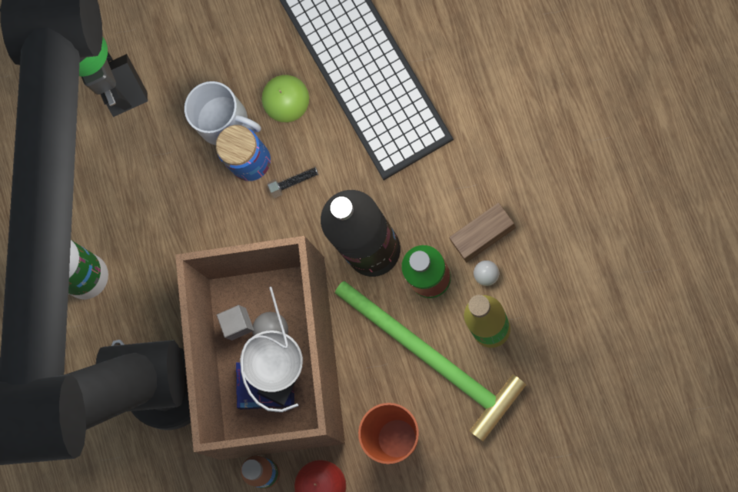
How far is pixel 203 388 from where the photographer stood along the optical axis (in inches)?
100.04

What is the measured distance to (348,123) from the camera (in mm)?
2710

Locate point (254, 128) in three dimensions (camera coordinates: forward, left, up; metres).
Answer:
(2.698, 0.185, 0.189)

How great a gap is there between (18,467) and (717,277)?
1146 millimetres

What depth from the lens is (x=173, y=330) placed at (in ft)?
8.811

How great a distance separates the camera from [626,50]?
8.742ft

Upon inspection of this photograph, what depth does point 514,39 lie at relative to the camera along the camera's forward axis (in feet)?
8.844

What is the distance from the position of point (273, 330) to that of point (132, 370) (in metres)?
0.313

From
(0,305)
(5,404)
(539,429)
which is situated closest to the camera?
(5,404)

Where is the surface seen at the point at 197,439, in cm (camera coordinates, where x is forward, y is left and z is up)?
(247.1, 25.3, -28.6)

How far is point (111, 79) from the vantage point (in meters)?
2.402

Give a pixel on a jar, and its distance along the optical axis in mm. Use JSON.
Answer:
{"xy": [243, 153], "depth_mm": 2607}

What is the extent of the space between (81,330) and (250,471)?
0.400m

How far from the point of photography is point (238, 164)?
2611mm

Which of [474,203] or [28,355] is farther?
[474,203]

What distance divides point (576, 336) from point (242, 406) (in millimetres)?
531

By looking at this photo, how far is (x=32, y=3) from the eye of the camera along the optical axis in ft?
7.246

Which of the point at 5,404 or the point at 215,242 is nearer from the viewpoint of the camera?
the point at 5,404
